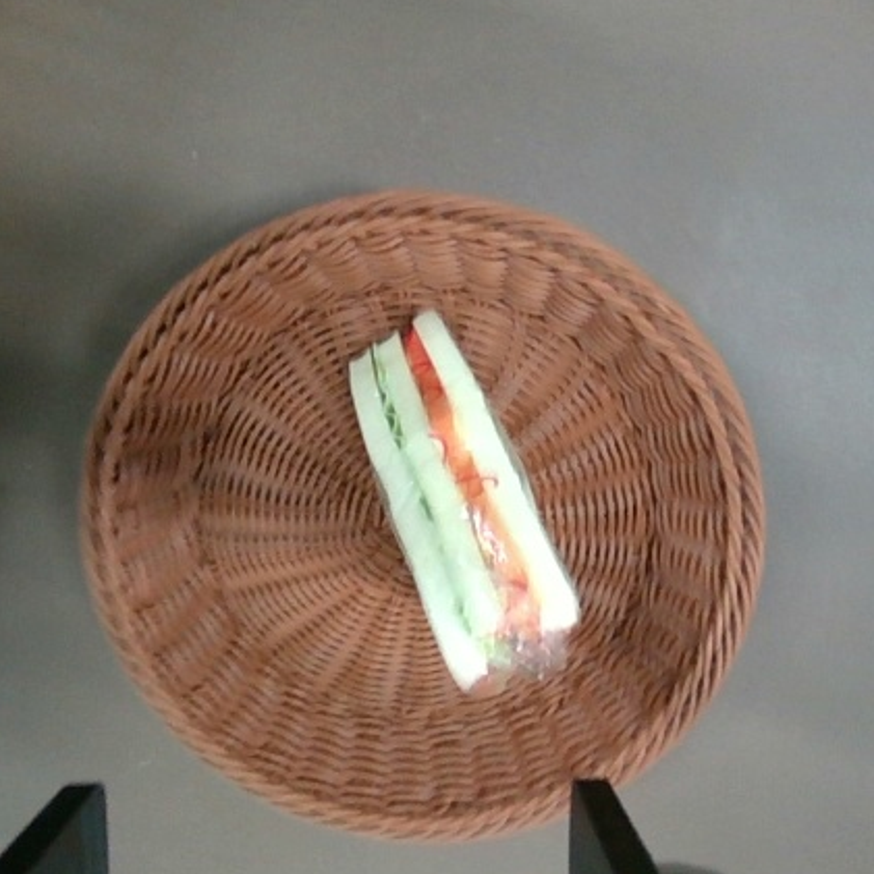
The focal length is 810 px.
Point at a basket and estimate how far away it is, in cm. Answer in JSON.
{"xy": [254, 590], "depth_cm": 39.9}
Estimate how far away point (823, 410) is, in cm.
38.0
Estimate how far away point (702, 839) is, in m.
0.446
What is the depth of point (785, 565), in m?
0.401
